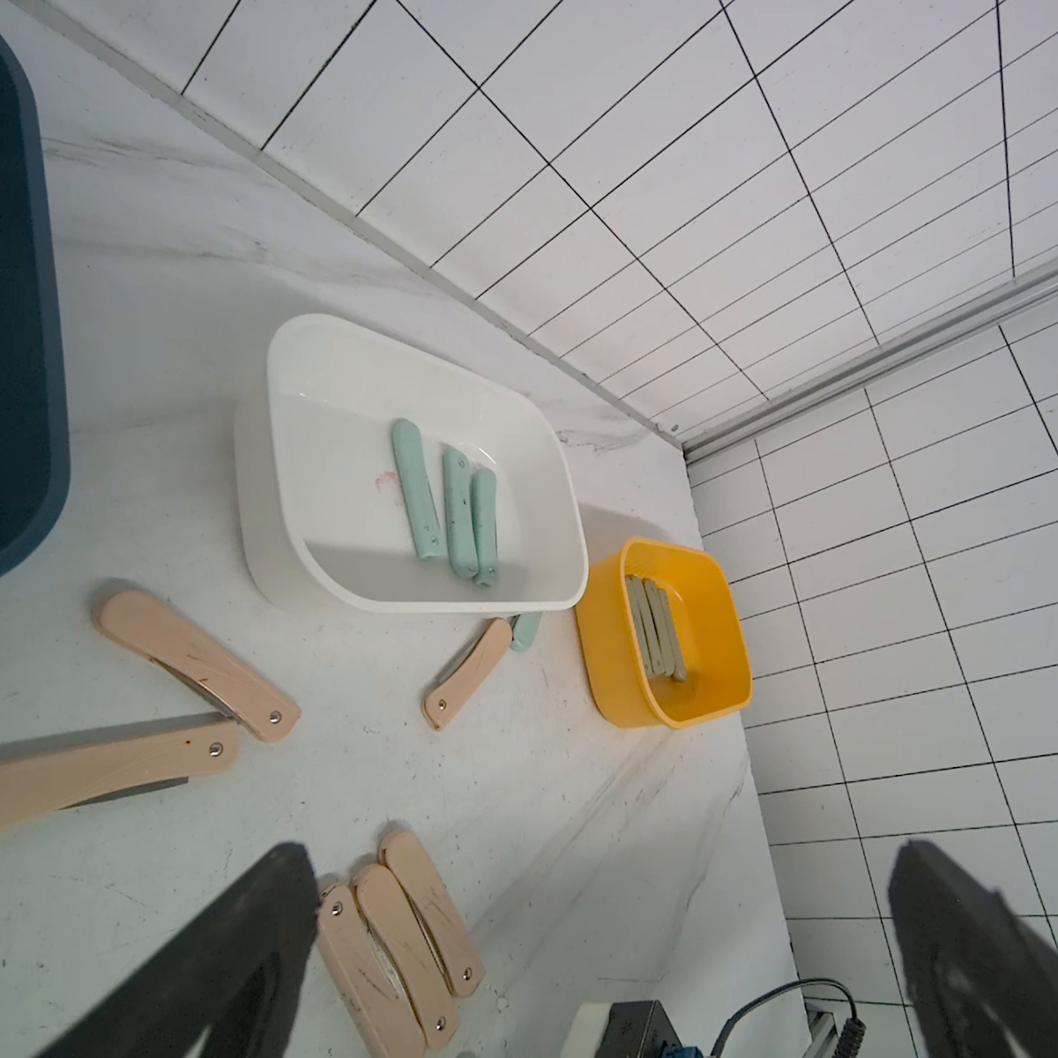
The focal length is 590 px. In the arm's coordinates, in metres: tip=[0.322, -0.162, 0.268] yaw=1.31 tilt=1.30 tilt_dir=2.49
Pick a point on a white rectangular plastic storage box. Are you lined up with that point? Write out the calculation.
White rectangular plastic storage box: at (327, 541)
Where the gripper would land if lowered straight down: (28, 942)
Gap right in the picture ≈ 0.059 m
Gap up in the picture ≈ 0.194 m
Picture right, in the arm's axes = (cos(yaw), sin(yaw)) = (cos(1.31), sin(1.31)) = (0.258, 0.966)
Picture up, in the arm's axes = (-sin(yaw), cos(yaw)) = (-0.966, 0.258)
Move = gap right × picture right + gap up × picture up = 0.059 × (0.258, 0.966) + 0.194 × (-0.966, 0.258) = (-0.172, 0.107) m
Target = tip + move = (0.322, -0.162) + (-0.172, 0.107) = (0.150, -0.055) m
Distance to move = √((-0.172)² + 0.107²) = 0.203 m
Lined up (within 0.02 m)? 0.203 ≥ 0.02, so no
